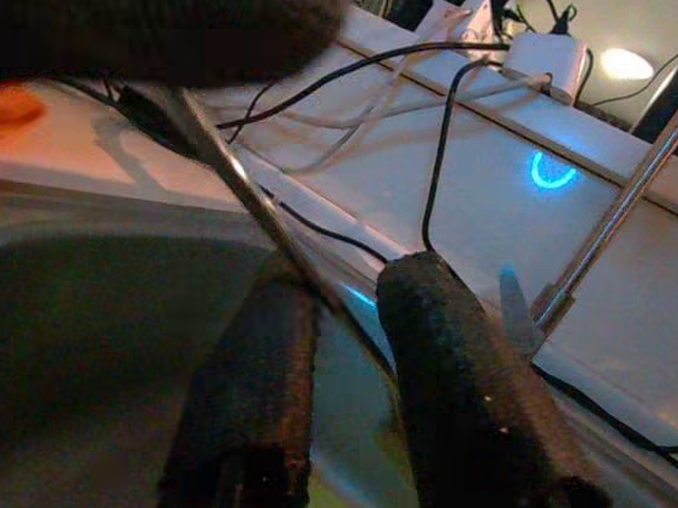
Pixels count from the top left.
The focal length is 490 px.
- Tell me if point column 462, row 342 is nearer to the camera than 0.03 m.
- No.
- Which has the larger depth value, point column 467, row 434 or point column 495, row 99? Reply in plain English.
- I think point column 495, row 99.
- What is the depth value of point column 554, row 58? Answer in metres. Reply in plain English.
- I'd estimate 0.436 m.
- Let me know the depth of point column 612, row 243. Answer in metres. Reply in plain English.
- It's roughly 0.455 m from the lens.
